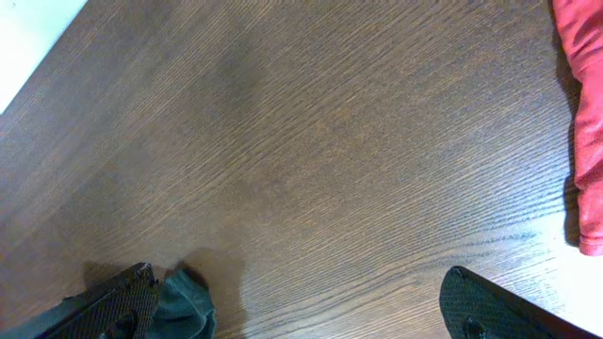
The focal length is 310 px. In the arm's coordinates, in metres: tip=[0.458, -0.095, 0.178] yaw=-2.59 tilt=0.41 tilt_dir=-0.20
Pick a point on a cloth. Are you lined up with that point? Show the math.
Cloth: pixel (580, 53)
Spot straight below the gripper: (363, 177)
Gap right in the picture ≈ 0.140 m
Gap up in the picture ≈ 0.094 m
Picture right, in the arm's axes = (cos(yaw), sin(yaw)) = (cos(-2.59), sin(-2.59)) = (-0.852, -0.524)
Picture up, in the arm's axes = (-sin(yaw), cos(yaw)) = (0.524, -0.852)
Move = gap right × picture right + gap up × picture up = 0.140 × (-0.852, -0.524) + 0.094 × (0.524, -0.852) = (-0.070, -0.153) m
Goal = tip + move = (0.458, -0.095) + (-0.070, -0.153) = (0.388, -0.248) m
Distance to move = √((-0.070)² + (-0.153)²) = 0.168 m
Lined up (within 0.02 m)? 0.168 ≥ 0.02, so no
